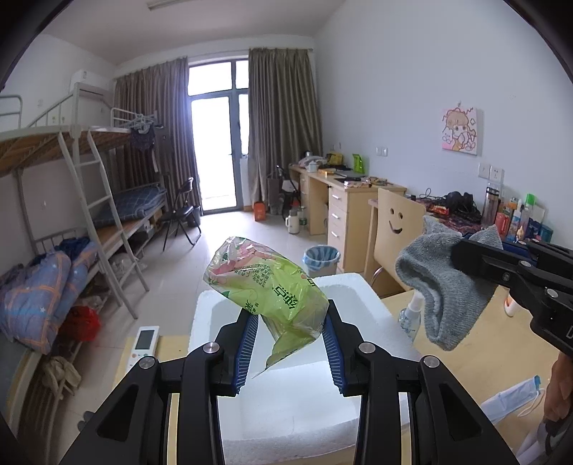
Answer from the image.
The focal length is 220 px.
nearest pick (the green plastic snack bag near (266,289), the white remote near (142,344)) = The green plastic snack bag
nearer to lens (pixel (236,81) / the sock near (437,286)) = The sock near (437,286)
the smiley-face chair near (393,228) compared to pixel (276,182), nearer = The smiley-face chair near (393,228)
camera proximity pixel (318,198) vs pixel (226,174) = Pixel (318,198)
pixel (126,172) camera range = 8.8 ft
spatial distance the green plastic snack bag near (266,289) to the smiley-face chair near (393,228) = 3.3 ft
